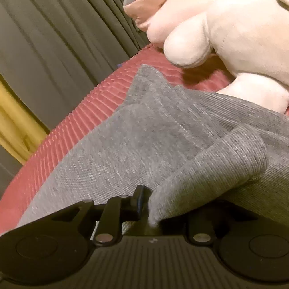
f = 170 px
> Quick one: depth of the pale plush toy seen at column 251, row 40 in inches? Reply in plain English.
The pale plush toy seen at column 251, row 40 is at a depth of 4.2 inches.
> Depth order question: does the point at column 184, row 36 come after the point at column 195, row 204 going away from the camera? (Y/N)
Y
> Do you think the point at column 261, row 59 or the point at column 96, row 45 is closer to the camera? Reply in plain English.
Out of the point at column 261, row 59 and the point at column 96, row 45, closest to the camera is the point at column 261, row 59.
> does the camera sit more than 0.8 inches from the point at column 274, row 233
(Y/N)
Y
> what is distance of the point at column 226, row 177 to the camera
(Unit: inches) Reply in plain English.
In camera coordinates, the point at column 226, row 177 has a depth of 2.8 inches.
